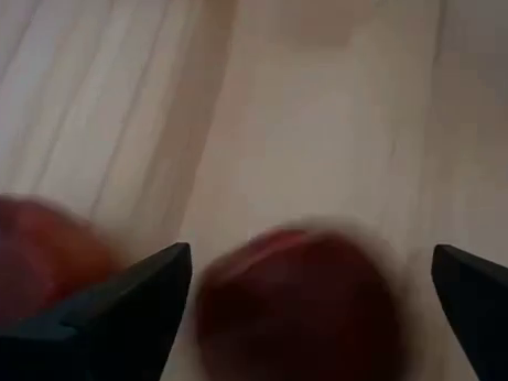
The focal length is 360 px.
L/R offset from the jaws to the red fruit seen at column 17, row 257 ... left 11 cm
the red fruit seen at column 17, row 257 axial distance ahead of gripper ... 2 cm
